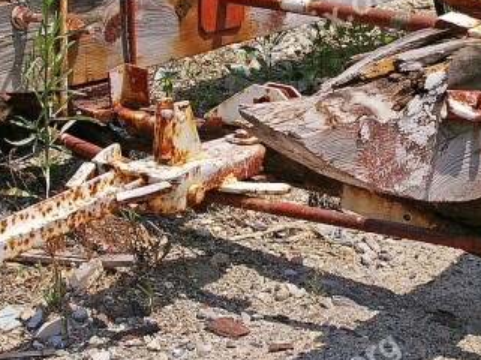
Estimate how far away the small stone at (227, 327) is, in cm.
319.7
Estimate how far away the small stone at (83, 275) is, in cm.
335.2
